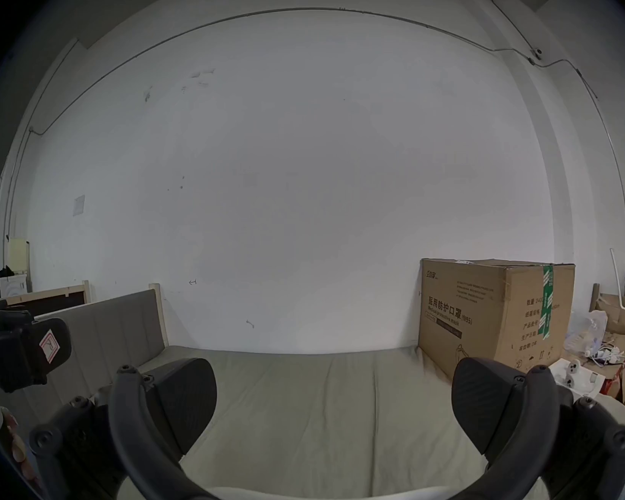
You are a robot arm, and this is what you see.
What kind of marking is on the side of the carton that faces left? It has dark printed text, including Chinese characters.
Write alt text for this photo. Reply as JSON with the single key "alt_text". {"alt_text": "Wide-angle view between two dark gripper fingers of a greenish-grey covered surface against a plain white wall, with a brown carton on the right."}
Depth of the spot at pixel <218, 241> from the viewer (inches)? Around 42.8 inches.
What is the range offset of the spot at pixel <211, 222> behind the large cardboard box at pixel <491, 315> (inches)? Around 23.1 inches.
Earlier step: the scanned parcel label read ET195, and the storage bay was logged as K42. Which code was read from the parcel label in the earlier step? The parcel label read ET195.
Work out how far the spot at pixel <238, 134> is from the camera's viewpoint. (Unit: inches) Around 42.9 inches.
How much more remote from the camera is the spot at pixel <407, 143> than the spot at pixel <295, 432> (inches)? Around 22.4 inches.
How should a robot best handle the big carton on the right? Push it gently, or lift with both arms.
